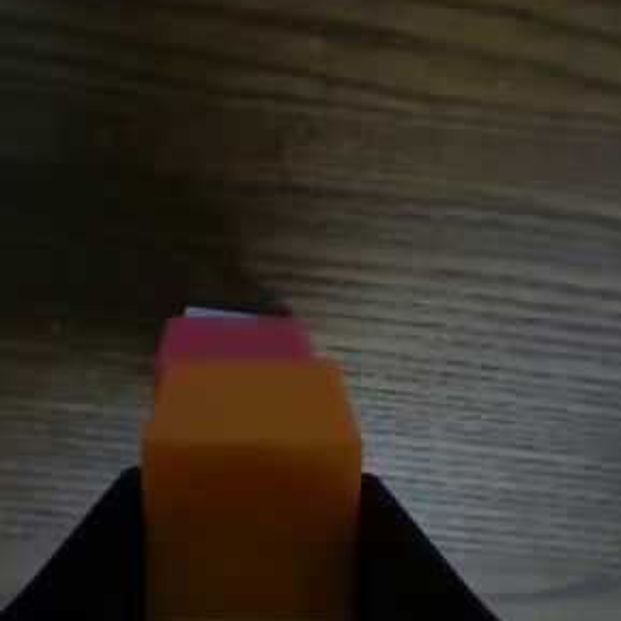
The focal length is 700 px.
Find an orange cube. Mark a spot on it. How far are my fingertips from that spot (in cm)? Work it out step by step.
Where the fingertips would meet: at (244, 517), depth ≈ 9.6 cm
Orange cube: at (250, 441), depth ≈ 8.4 cm
Forward = object depth − fingertip depth = 8.4 − 9.6 = -1.2 cm
Right of the fingertips ≈ 0.1 cm
Down from the fingertips ≈ -1.4 cm
Distance = √(forward² + right² + down²) = √((-1.2)² + 0.1² + (-1.4)²) = 1.8 cm
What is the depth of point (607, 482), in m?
0.170
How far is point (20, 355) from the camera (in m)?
0.159
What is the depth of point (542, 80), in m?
0.151
